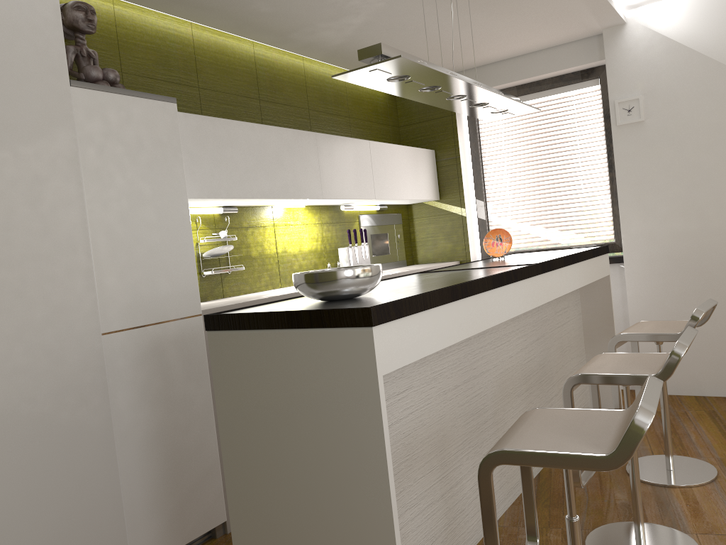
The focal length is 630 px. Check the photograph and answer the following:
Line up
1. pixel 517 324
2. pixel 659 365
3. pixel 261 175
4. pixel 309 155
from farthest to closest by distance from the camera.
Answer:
pixel 309 155 > pixel 261 175 > pixel 517 324 > pixel 659 365

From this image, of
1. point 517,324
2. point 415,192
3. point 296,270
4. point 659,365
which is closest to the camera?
point 659,365

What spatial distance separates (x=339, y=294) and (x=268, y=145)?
185 cm

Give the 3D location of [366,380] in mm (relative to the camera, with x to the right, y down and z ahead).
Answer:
(9, 299, 1751)

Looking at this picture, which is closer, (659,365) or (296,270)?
(659,365)

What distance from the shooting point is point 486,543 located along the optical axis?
1669mm

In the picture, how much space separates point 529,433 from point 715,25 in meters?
3.70

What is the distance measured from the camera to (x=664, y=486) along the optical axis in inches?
119

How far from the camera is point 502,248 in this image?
12.7ft

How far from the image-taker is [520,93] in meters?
5.17

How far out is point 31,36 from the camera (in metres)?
2.37

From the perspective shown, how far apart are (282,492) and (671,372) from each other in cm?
138

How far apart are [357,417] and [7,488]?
52.4 inches

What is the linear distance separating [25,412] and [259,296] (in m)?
1.49

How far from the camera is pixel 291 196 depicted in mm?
3790

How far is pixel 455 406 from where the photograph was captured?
2.58 m

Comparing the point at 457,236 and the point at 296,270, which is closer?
the point at 296,270

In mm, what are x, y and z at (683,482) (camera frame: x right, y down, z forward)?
(1535, 1006, 3008)

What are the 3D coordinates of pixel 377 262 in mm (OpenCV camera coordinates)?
(119, -79, 5158)

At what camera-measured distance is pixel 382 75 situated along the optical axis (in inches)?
101

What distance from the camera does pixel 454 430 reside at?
255 cm

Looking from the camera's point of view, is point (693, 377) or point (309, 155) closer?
point (309, 155)

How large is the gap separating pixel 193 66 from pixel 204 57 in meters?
0.11
